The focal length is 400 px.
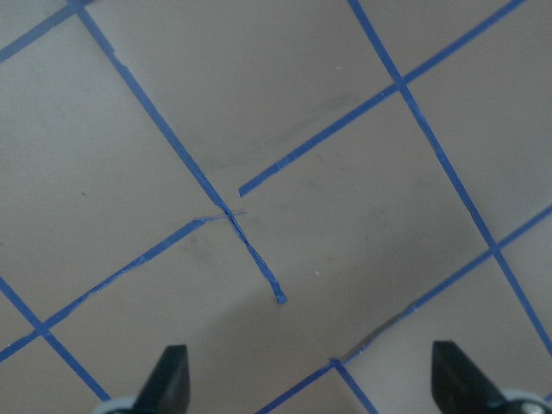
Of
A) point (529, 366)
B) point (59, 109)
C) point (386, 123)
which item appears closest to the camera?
point (59, 109)

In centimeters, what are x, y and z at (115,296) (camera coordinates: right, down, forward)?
(-17.7, 9.6, 43.8)

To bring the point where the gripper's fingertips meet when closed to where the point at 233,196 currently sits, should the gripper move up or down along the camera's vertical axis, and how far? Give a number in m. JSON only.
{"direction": "up", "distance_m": 0.071}

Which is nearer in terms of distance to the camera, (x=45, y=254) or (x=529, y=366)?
(x=45, y=254)

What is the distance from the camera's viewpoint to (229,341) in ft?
1.523

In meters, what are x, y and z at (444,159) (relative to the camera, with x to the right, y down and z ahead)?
(0.194, -0.057, 0.464)

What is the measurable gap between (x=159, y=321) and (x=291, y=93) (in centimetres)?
29.1

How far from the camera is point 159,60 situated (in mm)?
407

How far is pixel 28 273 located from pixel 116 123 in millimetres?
186

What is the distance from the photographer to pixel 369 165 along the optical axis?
453mm

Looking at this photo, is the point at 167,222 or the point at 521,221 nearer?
the point at 167,222

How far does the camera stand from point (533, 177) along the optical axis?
482 millimetres

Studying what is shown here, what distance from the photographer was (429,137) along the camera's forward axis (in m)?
0.457

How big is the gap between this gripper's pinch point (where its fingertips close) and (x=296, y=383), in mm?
358

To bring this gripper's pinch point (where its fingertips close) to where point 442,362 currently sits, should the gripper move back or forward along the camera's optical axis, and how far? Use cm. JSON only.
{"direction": "back", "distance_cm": 2.5}

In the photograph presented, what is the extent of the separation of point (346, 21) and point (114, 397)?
489mm

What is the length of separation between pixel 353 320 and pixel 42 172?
1.245 feet

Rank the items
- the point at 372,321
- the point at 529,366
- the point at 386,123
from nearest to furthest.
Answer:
1. the point at 386,123
2. the point at 372,321
3. the point at 529,366

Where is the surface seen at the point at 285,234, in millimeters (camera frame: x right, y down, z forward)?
(10, 29, 453)

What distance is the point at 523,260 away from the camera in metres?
0.498

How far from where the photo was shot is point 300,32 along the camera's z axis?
420 millimetres

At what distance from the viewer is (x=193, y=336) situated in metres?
0.457

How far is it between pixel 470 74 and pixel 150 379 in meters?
0.466

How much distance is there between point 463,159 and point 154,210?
35.5 centimetres

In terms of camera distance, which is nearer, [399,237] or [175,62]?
[175,62]

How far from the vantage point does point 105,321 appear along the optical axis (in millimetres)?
441

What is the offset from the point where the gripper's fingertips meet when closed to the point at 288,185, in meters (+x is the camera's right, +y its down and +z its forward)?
(0.000, -0.083, 0.284)
